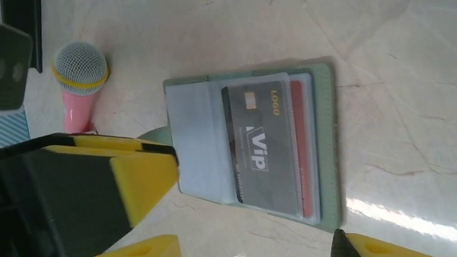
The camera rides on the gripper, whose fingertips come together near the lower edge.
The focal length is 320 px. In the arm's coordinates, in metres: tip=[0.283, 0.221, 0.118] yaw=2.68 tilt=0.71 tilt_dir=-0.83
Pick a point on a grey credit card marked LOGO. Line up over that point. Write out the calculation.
Grey credit card marked LOGO: at (254, 134)
Going straight down, the gripper lands at: (376, 160)
Gap right in the image ≈ -0.076 m
Gap up in the image ≈ 0.006 m
Image right, in the arm's axes = (cos(yaw), sin(yaw)) = (cos(2.68), sin(2.68)) = (-0.895, 0.445)
Image up, in the arm's axes = (-sin(yaw), cos(yaw)) = (-0.445, -0.895)
Move = gap right × image right + gap up × image up = -0.076 × (-0.895, 0.445) + 0.006 × (-0.445, -0.895) = (0.065, -0.039) m
Goal = tip + move = (0.283, 0.221) + (0.065, -0.039) = (0.348, 0.182) m
Distance to move = √(0.065² + (-0.039)²) = 0.076 m
Lined up already (within 0.02 m)? 0.076 ≥ 0.02, so no
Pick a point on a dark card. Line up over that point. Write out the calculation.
Dark card: at (257, 110)
Going straight down, the gripper lands at: (376, 160)
Gap right in the image ≈ -0.075 m
Gap up in the image ≈ 0.022 m
Image right, in the arm's axes = (cos(yaw), sin(yaw)) = (cos(2.68), sin(2.68)) = (-0.895, 0.445)
Image up, in the arm's axes = (-sin(yaw), cos(yaw)) = (-0.445, -0.895)
Move = gap right × image right + gap up × image up = -0.075 × (-0.895, 0.445) + 0.022 × (-0.445, -0.895) = (0.057, -0.053) m
Goal = tip + move = (0.283, 0.221) + (0.057, -0.053) = (0.340, 0.168) m
Distance to move = √(0.057² + (-0.053)²) = 0.078 m
Lined up already (within 0.02 m)? 0.078 ≥ 0.02, so no
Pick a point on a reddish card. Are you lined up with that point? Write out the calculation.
Reddish card: at (296, 86)
Going straight down, the gripper lands at: (376, 160)
Gap right in the image ≈ -0.044 m
Gap up in the image ≈ 0.039 m
Image right, in the arm's axes = (cos(yaw), sin(yaw)) = (cos(2.68), sin(2.68)) = (-0.895, 0.445)
Image up, in the arm's axes = (-sin(yaw), cos(yaw)) = (-0.445, -0.895)
Move = gap right × image right + gap up × image up = -0.044 × (-0.895, 0.445) + 0.039 × (-0.445, -0.895) = (0.022, -0.054) m
Goal = tip + move = (0.283, 0.221) + (0.022, -0.054) = (0.305, 0.167) m
Distance to move = √(0.022² + (-0.054)²) = 0.058 m
Lined up (within 0.02 m)? 0.058 ≥ 0.02, so no
